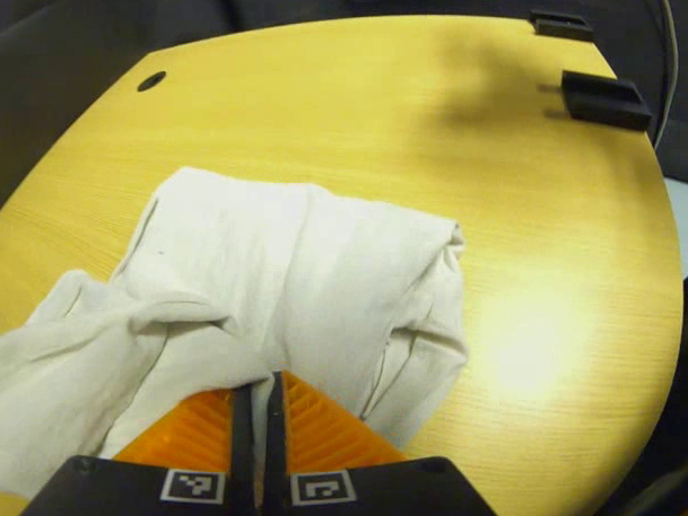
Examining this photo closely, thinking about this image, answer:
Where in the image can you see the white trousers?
(264, 277)

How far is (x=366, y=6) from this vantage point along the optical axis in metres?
0.566

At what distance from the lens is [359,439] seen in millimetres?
91

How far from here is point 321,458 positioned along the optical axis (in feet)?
0.264

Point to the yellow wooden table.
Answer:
[332,97]

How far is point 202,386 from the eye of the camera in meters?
0.112

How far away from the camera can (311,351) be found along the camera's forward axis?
143 mm

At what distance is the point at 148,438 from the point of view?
7.6 centimetres

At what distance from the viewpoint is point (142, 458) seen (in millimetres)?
65

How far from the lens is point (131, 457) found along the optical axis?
0.064m
